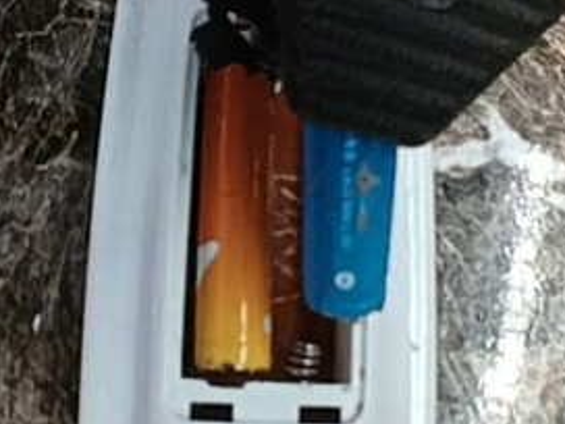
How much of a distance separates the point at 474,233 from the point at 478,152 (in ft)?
0.048

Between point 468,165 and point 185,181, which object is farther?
point 468,165

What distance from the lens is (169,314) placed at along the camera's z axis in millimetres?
88

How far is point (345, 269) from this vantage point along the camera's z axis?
0.079 m

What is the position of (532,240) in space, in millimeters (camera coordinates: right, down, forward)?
(43, 4, 118)

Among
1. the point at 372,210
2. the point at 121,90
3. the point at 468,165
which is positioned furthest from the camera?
the point at 468,165

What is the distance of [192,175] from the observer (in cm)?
9.4

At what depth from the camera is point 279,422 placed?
0.085m

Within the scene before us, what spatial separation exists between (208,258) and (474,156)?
55mm

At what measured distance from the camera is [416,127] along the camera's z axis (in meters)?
0.066

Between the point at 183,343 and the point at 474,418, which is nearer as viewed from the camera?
the point at 183,343

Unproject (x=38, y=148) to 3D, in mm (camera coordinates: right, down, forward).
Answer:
(-40, -11, 112)

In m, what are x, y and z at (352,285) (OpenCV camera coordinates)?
(0.008, 0.008, 0.080)

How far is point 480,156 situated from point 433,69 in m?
0.063

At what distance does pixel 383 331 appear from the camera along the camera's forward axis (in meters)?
0.090

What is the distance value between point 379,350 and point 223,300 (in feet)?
0.069

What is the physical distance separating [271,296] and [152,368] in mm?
18

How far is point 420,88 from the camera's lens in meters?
0.063

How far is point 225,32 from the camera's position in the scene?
0.097 metres

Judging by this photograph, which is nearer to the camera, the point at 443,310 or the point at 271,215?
the point at 271,215

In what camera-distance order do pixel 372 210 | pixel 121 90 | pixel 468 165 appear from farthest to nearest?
pixel 468 165 → pixel 121 90 → pixel 372 210

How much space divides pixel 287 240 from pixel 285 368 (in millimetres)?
17

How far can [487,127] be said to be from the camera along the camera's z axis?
0.123 m
